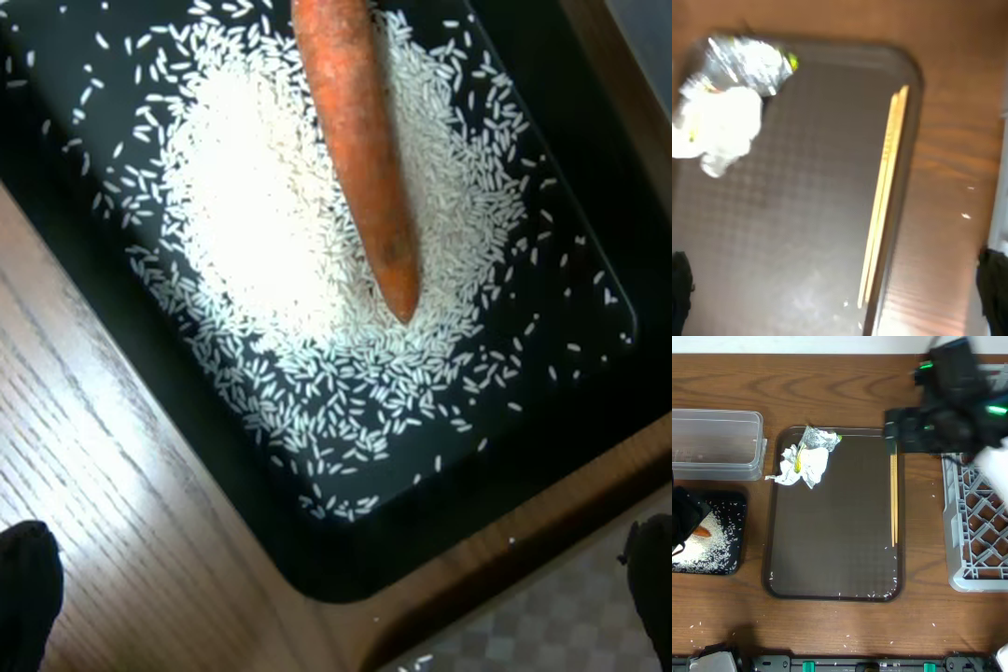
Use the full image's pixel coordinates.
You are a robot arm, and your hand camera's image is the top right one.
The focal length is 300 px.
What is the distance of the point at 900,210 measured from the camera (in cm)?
33.4

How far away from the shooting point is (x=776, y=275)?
362mm

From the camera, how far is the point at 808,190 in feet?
1.152

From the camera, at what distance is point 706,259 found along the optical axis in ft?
1.245

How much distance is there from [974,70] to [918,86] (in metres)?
0.057

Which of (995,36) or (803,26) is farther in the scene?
(803,26)

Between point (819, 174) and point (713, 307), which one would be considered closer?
point (819, 174)

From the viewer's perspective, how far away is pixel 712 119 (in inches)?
13.00

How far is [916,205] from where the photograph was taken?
33.1 centimetres

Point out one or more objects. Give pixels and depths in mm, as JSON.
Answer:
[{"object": "chopsticks", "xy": [885, 195], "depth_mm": 334}, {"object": "brown tray", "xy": [784, 214], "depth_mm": 358}, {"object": "wrapper", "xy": [747, 60], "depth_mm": 339}]

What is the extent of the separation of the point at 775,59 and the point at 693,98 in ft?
0.334

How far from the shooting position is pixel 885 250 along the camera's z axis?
0.336 metres

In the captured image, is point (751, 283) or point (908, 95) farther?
point (751, 283)

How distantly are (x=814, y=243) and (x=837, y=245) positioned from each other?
2.8cm

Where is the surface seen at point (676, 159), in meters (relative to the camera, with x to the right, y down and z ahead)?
(-0.214, -0.010, 0.385)

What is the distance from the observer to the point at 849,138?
0.341 m

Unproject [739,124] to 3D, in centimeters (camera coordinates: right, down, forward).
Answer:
(-11.5, -5.0, 34.3)

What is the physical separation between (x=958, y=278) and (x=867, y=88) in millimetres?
226
